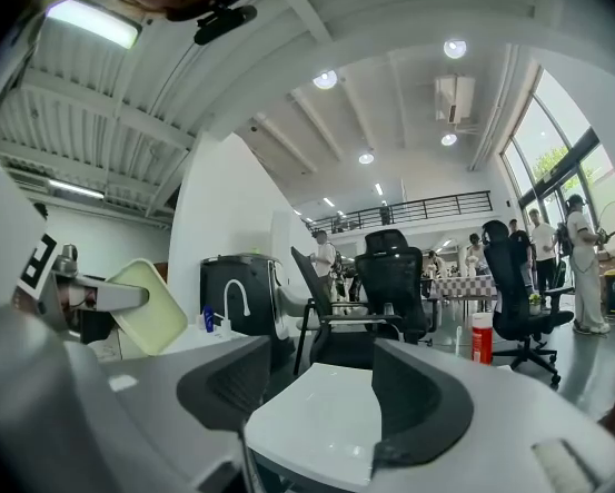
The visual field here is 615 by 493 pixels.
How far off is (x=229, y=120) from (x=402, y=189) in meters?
5.871

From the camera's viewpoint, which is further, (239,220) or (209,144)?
(239,220)

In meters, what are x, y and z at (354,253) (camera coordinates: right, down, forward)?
(1.733, 0.241, 6.050)

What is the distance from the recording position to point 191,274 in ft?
4.176

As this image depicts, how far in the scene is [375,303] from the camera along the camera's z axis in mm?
1102

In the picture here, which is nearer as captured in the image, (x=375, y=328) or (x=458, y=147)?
(x=375, y=328)

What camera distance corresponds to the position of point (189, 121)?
148.5 cm

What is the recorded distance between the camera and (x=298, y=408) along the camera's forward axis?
1.013ft

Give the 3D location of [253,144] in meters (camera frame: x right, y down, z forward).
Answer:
(-2.002, -3.693, 5.495)

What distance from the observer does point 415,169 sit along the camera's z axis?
5035 millimetres

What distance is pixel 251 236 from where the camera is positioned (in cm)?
288.7

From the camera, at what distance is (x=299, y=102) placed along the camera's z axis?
412.1 centimetres

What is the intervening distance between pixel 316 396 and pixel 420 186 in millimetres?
6632

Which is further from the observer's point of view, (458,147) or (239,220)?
(458,147)

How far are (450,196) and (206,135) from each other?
21.195ft

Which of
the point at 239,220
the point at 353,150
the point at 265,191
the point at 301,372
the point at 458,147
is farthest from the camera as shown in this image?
the point at 353,150

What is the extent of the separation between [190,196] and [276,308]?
126.1 cm

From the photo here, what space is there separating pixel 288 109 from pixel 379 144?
10.982ft

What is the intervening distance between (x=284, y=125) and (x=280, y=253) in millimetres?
4982

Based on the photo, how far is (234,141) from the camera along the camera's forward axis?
2705 mm

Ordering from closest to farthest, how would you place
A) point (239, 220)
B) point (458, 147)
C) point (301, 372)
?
point (301, 372) < point (239, 220) < point (458, 147)

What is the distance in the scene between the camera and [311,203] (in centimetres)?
744.1

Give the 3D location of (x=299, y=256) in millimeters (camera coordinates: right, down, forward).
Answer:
(-35, 44, 746)
